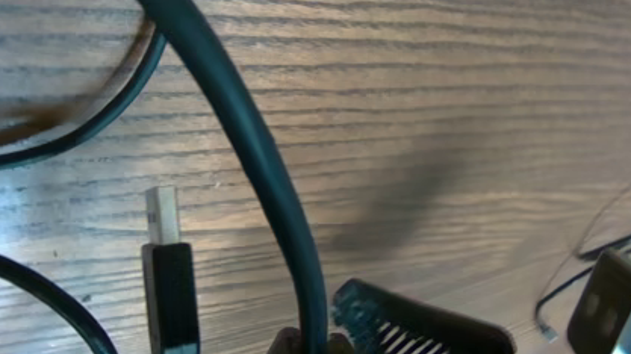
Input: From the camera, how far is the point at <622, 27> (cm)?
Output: 26.7
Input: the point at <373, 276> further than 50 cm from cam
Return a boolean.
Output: false
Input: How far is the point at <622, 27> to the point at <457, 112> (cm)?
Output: 12.1
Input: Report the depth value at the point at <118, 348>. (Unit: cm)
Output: 19.5
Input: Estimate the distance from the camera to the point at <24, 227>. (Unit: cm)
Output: 14.5
